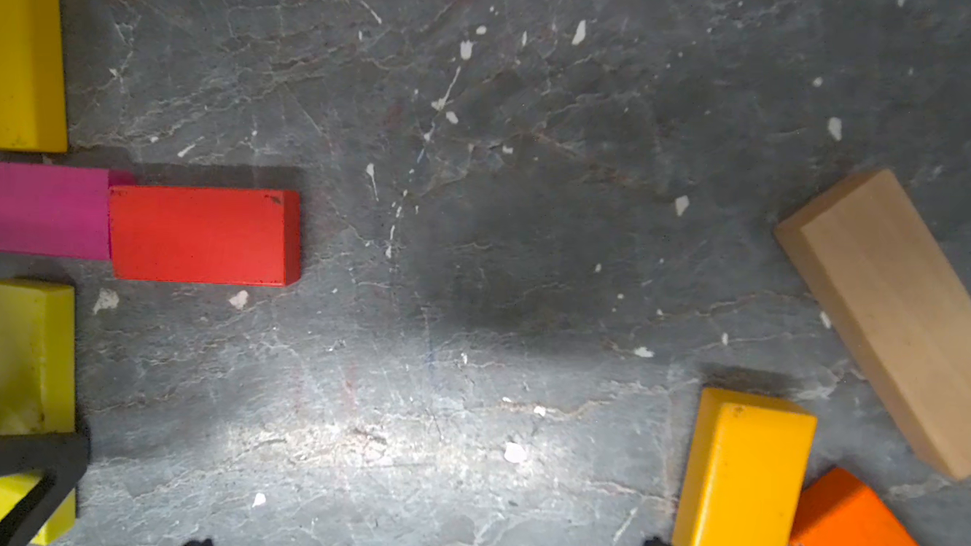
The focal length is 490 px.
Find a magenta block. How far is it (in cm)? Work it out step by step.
Position in the image: (14, 205)
Endpoints: (32, 253), (40, 165)
Span in pixels = sqrt((40 - 32)**2 + (253 - 165)**2) = 88 px
Actual span ~ 2.8 cm
Distance = focal length * actual span / span in pixels = 490 * 2.8 / 88 = 15.6 cm
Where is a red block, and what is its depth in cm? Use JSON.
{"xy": [184, 233], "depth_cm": 16.1}
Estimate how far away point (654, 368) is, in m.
0.169
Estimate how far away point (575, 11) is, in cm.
15.7
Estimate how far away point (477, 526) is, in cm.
18.1
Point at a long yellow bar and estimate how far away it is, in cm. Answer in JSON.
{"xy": [753, 437], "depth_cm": 15.5}
